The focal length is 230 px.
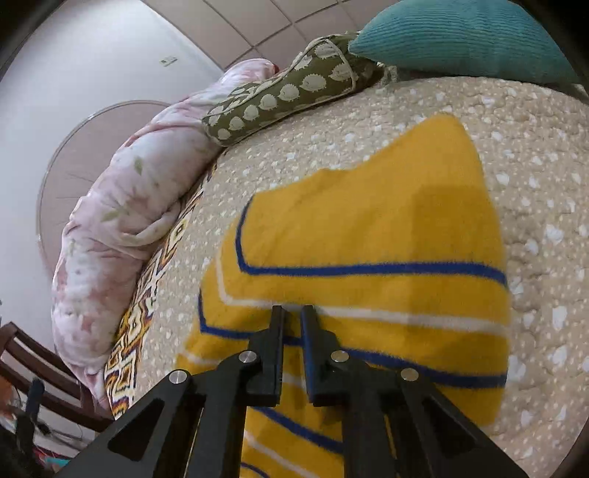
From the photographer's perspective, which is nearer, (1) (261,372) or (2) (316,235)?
(1) (261,372)

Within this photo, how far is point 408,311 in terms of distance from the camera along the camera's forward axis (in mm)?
90

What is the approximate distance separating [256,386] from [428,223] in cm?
10.5

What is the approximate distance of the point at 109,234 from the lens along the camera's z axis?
1.173 feet

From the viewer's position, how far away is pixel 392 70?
20.9cm

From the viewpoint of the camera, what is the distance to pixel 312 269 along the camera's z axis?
0.131 meters

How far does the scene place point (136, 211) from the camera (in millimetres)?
415

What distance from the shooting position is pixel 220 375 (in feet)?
0.225

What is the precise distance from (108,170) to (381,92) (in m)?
0.540

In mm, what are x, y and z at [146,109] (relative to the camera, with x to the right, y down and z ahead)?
(-988, -989, 1078)

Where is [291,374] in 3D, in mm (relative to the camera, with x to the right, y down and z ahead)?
(0, 61, 102)

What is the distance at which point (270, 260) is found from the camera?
0.154 meters

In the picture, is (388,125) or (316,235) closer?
(316,235)

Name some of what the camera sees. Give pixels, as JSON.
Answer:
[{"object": "wooden chair", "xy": [48, 378]}, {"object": "garment", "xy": [368, 235]}]

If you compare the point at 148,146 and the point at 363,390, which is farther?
the point at 148,146

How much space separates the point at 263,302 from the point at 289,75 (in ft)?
1.099

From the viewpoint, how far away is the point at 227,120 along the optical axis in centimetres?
39.3

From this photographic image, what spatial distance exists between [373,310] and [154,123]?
600 mm
